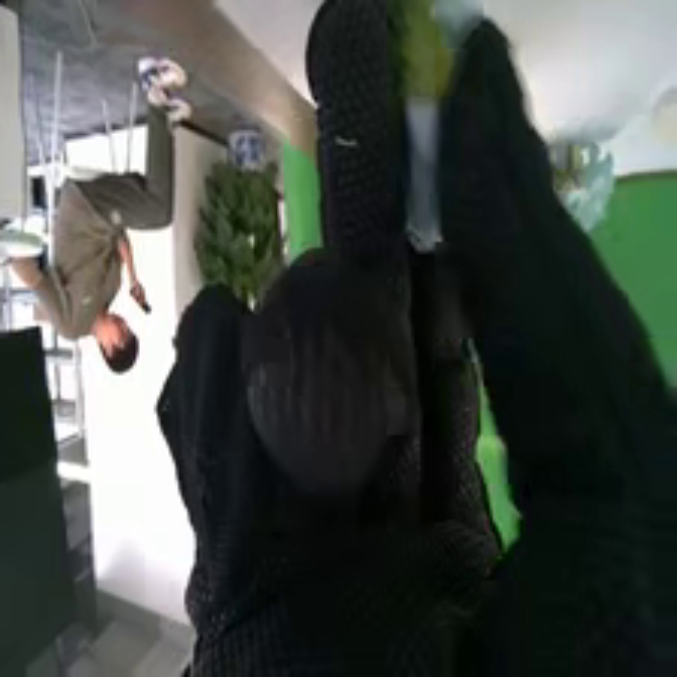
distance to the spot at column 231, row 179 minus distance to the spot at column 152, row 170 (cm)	78
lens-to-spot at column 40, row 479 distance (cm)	64
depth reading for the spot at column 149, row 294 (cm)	273
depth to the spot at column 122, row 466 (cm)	288
